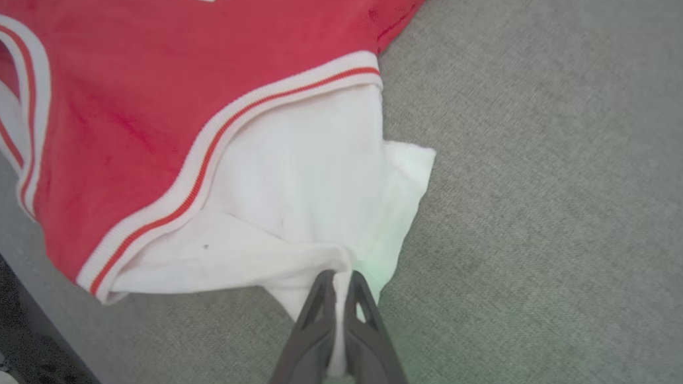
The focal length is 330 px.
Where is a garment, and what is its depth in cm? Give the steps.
Position in the image: (125, 78)
Edges: (1, 149), (420, 149)
Apparent span = 420 − 1 = 419 px
Real span ≈ 19.2 cm
Distance from the camera = focal length × real span ÷ apparent span = 330 × 19.2 ÷ 419 = 15.1 cm
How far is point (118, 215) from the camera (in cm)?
12.1
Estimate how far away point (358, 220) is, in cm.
12.5
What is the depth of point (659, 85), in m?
0.169
